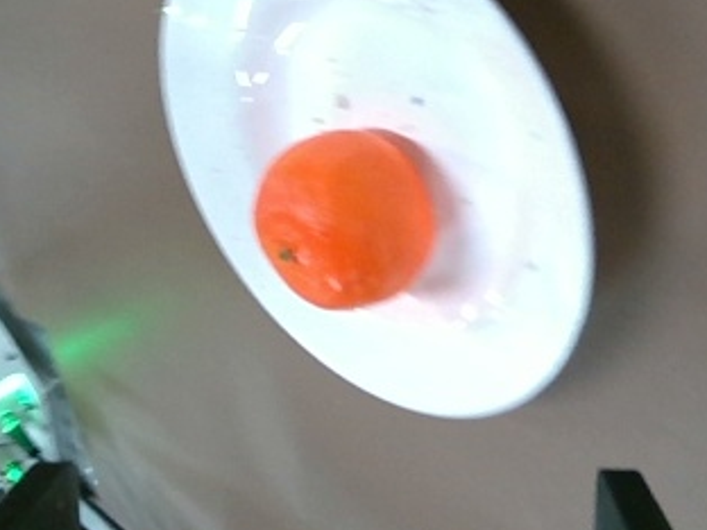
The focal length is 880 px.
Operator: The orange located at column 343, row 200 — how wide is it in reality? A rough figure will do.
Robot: 7 centimeters, roughly.
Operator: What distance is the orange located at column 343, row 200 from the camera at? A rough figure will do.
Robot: The camera is 32 centimeters from the orange located at column 343, row 200.
